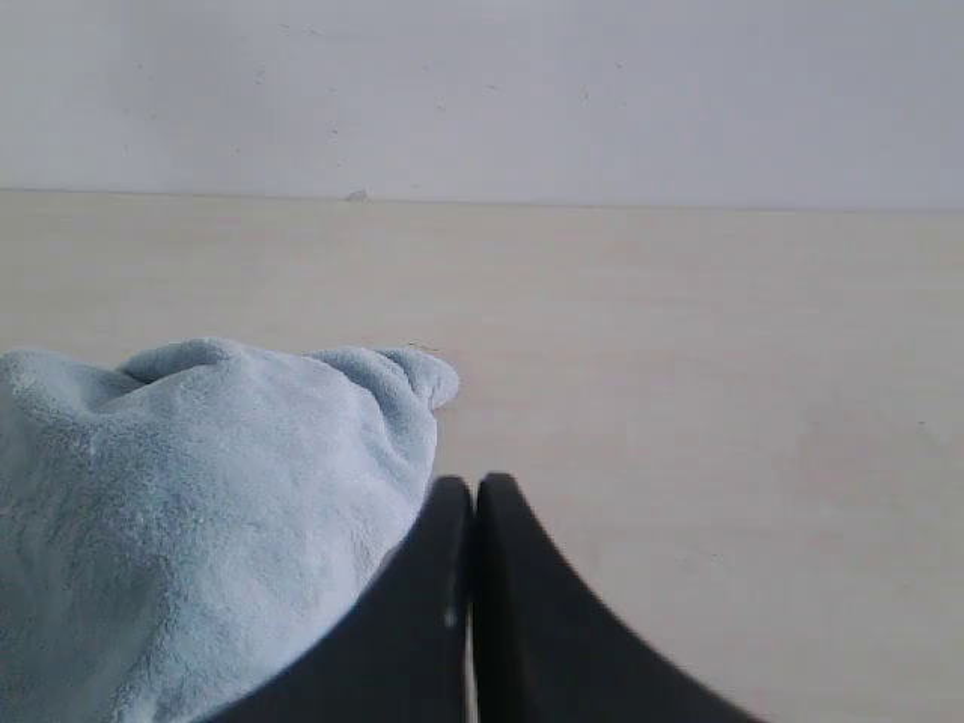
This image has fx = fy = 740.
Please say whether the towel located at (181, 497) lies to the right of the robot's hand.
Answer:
Nope
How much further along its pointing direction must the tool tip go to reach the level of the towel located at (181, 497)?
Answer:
About 12.0cm
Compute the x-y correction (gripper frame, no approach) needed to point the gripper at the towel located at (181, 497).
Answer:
10.0cm to the left; 7.1cm down
